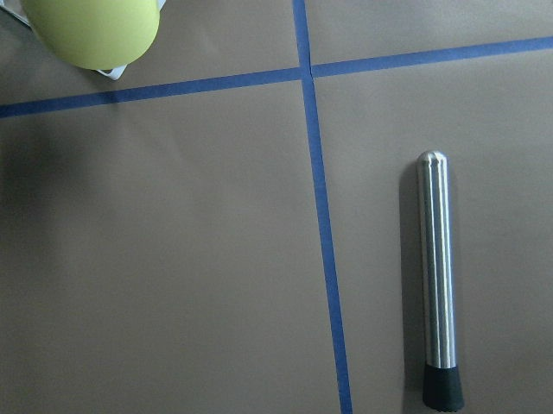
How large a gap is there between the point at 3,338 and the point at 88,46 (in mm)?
268

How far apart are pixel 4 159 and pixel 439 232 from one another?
359 millimetres

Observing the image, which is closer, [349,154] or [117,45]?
[117,45]

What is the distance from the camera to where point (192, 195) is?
333 millimetres

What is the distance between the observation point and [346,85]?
328mm

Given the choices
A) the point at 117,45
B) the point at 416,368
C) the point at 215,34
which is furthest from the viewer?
the point at 416,368

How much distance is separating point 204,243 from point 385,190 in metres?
0.158

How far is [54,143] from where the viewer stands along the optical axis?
0.328 meters

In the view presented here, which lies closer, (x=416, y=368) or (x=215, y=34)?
(x=215, y=34)

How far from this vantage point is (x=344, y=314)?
1.121 ft

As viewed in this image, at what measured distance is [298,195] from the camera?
1.096 feet

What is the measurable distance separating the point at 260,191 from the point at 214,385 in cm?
17.1

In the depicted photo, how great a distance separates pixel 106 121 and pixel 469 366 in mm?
370

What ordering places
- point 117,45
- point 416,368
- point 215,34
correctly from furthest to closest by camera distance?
point 416,368 > point 215,34 > point 117,45

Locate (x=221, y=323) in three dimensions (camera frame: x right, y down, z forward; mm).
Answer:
(-47, 98, 342)

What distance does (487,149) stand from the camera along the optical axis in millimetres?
333

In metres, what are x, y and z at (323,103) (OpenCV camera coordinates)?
(0.038, -0.086, 0.329)

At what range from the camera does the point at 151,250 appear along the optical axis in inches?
13.23

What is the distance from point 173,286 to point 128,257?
0.045 m

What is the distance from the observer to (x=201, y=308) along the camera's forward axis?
13.40 inches

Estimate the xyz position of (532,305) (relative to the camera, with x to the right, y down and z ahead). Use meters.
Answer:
(0.219, 0.083, 0.343)

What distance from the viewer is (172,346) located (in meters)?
0.342
